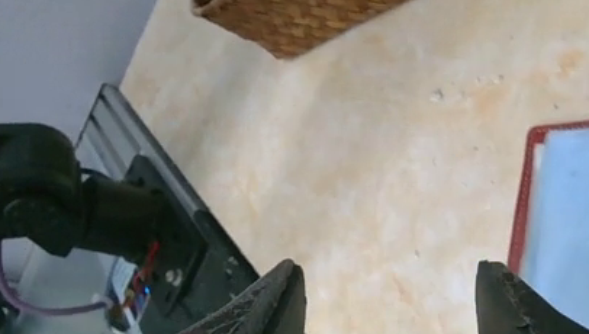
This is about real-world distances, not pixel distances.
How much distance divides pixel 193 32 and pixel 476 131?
1.343 feet

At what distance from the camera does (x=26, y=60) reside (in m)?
0.799

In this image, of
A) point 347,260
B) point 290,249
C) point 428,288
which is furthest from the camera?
point 290,249

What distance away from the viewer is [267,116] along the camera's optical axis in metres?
0.496

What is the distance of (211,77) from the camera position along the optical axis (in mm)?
600

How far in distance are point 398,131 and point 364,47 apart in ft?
0.256

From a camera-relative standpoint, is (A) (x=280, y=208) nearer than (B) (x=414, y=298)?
No

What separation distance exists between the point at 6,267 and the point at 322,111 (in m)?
0.612

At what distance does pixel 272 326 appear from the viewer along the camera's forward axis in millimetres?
111

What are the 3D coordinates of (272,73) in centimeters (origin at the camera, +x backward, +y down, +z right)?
(-50.8, -7.3, -1.5)

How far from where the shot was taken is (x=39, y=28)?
0.791 m

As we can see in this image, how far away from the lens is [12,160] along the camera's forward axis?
0.498 metres

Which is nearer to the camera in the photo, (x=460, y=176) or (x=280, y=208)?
(x=460, y=176)

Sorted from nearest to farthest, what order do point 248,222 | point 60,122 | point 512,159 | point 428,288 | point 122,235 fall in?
point 512,159 < point 428,288 < point 248,222 < point 122,235 < point 60,122

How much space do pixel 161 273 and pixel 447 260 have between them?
0.985 feet

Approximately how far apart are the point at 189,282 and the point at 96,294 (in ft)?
0.605

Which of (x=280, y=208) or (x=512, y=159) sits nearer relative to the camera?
(x=512, y=159)

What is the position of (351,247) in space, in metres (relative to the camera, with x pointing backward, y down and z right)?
(-0.374, 0.048, 0.035)

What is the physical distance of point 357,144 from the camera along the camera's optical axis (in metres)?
0.396

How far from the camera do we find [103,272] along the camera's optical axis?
0.667m

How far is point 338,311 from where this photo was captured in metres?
0.368

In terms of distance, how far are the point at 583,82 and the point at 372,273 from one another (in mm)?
156

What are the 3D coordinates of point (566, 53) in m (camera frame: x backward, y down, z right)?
(-0.284, -0.055, 0.129)
